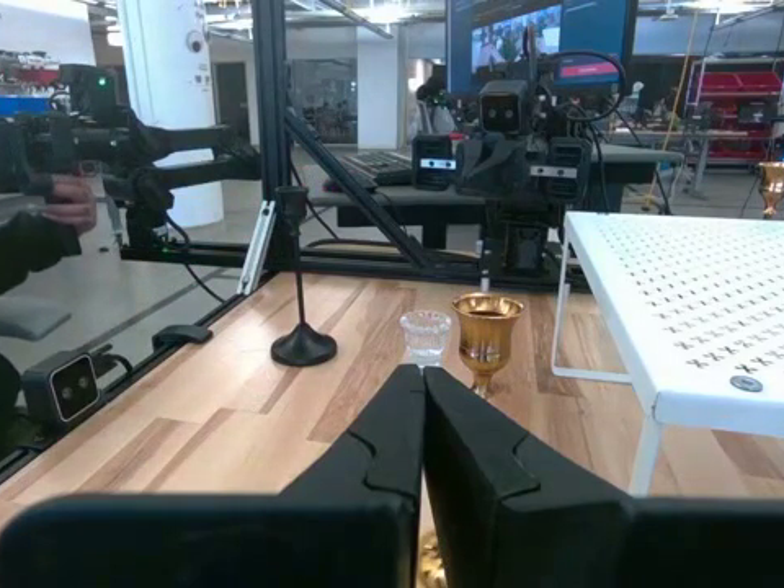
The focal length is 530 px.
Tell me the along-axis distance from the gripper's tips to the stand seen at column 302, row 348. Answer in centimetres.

Something like 38.7 centimetres.

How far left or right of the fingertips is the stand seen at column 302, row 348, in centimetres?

Roughly 8.3 centimetres left.

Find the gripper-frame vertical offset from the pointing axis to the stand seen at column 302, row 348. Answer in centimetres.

Move the gripper 17.9 centimetres down.

